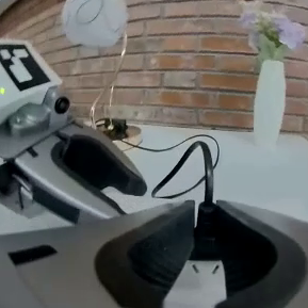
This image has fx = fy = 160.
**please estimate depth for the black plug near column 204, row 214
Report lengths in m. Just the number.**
0.106

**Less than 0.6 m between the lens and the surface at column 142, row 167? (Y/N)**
Y

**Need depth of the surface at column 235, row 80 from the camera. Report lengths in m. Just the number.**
0.411

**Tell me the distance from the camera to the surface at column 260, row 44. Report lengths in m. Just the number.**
0.246

